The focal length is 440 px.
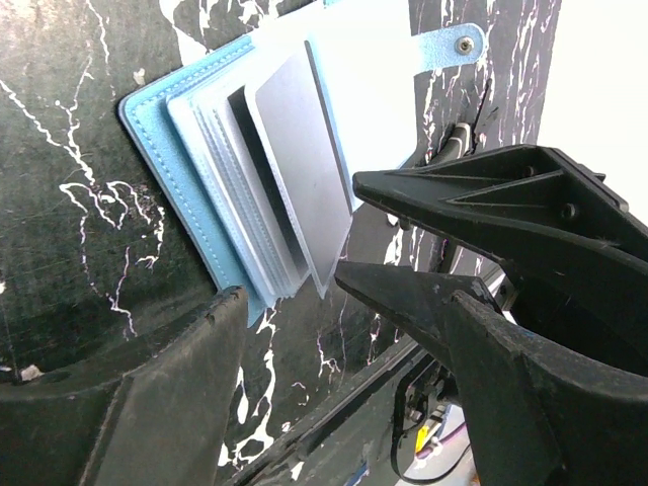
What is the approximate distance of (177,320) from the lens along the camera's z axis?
0.114 metres

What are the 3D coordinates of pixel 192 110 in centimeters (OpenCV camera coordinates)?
(-4.2, -4.2, 14.3)

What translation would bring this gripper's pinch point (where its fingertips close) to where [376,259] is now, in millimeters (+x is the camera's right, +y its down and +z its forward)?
(27, -8, 131)

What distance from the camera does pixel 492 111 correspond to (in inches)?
15.06

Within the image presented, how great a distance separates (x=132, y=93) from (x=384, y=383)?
27.7 centimetres

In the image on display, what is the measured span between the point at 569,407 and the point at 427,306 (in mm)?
121

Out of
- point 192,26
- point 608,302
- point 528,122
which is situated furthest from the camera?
point 528,122

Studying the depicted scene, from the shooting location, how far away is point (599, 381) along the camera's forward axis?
6.9cm

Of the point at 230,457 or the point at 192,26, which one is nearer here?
the point at 192,26

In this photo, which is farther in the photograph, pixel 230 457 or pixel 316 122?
pixel 230 457

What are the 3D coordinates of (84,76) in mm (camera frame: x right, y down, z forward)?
(-66, -46, 124)

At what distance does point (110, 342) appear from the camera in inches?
5.82

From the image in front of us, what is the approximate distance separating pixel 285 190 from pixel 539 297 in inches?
4.44

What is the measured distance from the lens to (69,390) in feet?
0.218

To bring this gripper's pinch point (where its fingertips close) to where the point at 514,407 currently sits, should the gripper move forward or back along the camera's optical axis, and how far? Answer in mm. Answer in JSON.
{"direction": "back", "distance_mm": 63}

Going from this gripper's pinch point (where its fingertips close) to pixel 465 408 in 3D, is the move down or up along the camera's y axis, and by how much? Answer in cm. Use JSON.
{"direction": "down", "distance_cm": 2.8}

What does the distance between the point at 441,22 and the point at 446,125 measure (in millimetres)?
70

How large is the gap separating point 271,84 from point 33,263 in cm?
9.6

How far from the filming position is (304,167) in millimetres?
183

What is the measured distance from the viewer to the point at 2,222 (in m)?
0.117

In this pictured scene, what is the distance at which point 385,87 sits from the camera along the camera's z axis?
231mm

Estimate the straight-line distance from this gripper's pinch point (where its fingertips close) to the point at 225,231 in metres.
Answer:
0.053

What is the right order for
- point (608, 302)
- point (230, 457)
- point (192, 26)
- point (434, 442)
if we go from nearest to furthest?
point (608, 302)
point (192, 26)
point (230, 457)
point (434, 442)

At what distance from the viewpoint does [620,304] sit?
0.397ft

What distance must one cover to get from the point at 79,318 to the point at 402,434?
12.11 inches

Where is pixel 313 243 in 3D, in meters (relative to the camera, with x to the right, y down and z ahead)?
(-0.004, 0.000, 0.195)

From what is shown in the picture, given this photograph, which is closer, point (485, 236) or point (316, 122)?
point (485, 236)
